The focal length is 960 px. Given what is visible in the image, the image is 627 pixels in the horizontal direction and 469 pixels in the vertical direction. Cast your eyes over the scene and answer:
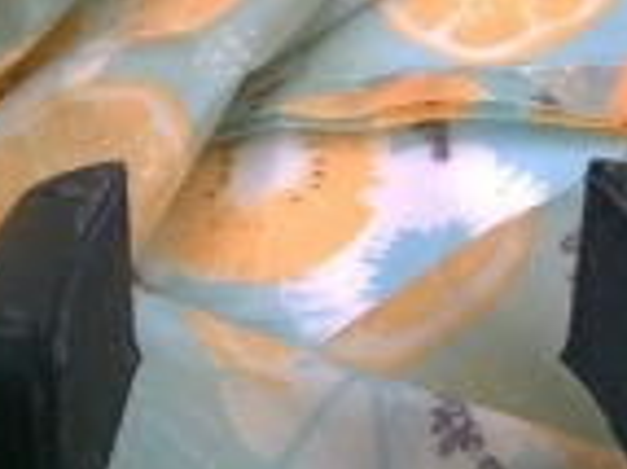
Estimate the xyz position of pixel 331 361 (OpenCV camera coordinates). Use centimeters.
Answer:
(0.2, 1.7, 12.7)

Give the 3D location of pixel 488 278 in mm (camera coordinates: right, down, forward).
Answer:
(24, 6, 130)

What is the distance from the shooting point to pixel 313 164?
0.557 feet

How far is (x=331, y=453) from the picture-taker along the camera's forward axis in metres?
0.124

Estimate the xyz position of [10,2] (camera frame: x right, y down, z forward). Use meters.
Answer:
(-0.059, -0.046, 0.185)

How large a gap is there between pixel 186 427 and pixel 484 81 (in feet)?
0.266

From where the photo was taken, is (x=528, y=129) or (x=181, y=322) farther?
(x=528, y=129)

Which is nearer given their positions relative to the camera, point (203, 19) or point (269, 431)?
point (269, 431)

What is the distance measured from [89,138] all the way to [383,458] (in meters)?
0.080

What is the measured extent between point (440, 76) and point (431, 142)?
0.014 meters

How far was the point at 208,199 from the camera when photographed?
171 mm

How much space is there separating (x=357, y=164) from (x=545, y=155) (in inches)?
1.27

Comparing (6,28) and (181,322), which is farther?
(6,28)

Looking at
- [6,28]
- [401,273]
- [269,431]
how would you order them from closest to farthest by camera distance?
1. [269,431]
2. [401,273]
3. [6,28]

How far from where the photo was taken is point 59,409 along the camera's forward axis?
0.072 metres

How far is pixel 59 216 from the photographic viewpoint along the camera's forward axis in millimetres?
90

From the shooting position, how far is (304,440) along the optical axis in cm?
12.5

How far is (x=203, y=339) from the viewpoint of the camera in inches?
5.15

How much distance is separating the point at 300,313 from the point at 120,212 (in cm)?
6.1

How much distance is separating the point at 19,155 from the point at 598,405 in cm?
11.0

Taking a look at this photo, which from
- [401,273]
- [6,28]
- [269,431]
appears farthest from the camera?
[6,28]

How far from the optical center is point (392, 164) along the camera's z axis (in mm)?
166

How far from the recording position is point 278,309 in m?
0.157
